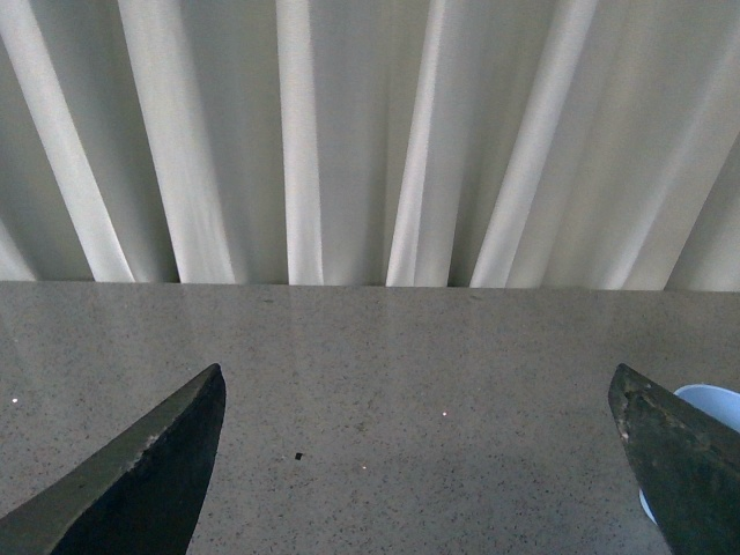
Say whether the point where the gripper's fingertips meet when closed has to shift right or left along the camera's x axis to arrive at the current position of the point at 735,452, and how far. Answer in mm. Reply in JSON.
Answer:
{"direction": "right", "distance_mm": 48}

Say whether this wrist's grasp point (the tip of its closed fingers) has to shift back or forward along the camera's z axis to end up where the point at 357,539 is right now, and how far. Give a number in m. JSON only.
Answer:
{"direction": "forward", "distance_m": 0.237}

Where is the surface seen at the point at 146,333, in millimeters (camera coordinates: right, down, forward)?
(-264, 58, 543)

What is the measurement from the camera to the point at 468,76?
47.3 cm

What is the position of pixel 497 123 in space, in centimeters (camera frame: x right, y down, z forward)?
(14.9, -18.6, 53.2)

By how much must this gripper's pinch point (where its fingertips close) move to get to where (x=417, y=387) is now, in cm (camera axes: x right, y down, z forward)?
(4.1, 8.5, 37.2)

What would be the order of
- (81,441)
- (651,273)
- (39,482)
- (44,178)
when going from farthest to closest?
(651,273), (44,178), (81,441), (39,482)

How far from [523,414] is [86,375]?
0.449 metres

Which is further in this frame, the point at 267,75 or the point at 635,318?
the point at 635,318

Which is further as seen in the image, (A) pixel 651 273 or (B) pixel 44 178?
(A) pixel 651 273

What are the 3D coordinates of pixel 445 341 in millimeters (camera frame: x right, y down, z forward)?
(89, 67, 538)

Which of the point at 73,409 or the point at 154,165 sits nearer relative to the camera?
the point at 73,409

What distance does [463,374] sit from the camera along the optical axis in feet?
1.612

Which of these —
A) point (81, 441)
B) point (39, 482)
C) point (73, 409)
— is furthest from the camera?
point (73, 409)

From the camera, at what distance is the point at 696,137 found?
0.511m

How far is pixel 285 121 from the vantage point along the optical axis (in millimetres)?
504

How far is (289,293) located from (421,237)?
192 millimetres

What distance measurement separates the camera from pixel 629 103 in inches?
20.21

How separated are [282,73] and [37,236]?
423 millimetres

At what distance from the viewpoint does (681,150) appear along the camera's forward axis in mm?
524

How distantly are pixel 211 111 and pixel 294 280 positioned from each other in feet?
0.782

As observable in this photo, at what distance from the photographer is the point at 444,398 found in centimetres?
46.1

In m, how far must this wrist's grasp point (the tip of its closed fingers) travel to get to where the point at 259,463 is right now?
0.336

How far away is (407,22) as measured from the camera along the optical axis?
0.475 metres

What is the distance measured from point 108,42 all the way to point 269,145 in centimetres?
19.7

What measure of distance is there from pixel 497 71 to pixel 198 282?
0.463 metres

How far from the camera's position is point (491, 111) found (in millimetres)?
524
